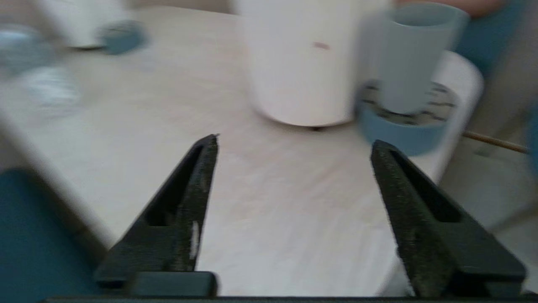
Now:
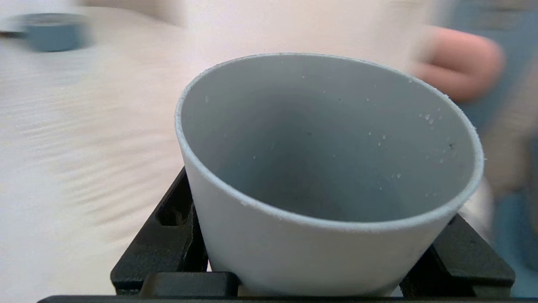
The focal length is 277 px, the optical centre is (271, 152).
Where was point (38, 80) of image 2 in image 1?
[126, 73]
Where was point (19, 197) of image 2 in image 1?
[155, 140]
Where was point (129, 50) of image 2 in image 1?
[178, 37]
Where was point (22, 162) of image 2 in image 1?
[145, 122]
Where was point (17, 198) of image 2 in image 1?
[153, 140]
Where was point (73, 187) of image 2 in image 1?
[183, 129]
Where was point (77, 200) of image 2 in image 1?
[189, 136]
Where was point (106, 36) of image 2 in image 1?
[157, 31]
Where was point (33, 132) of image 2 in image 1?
[142, 106]
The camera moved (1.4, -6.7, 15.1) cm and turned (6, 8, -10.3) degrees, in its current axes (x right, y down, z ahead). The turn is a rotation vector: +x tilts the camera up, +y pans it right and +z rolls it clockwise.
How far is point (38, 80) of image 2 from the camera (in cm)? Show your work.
Same point in image 1: (126, 73)
Lens distortion: small
Corrected for the turn = (126, 73) rotated by (-6, -8, 10.3) degrees = (94, 69)
Parallax in x = 94 − 38 = 56 px
Pixels from centre = 94 − 271 = -177 px
Depth = (focal length × move right − pixels from centre × move ahead) ÷ parallax = (277 × 1.4 − (-177) × 15.1) ÷ 56 = (387.8 − (-2672.7)) ÷ 56 = 3060.5 ÷ 56 = 54.7 cm
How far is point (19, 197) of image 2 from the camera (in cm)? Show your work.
Same point in image 1: (155, 140)
Lens distortion: small
Corrected for the turn = (155, 140) rotated by (-6, -8, 10.3) degrees = (109, 143)
Parallax in x = 109 − 19 = 90 px
Pixels from centre = 109 − 271 = -162 px
Depth = (focal length × move right − pixels from centre × move ahead) ÷ parallax = (277 × 1.4 − (-162) × 15.1) ÷ 90 = (387.8 − (-2446.2)) ÷ 90 = 2834 ÷ 90 = 31.5 cm
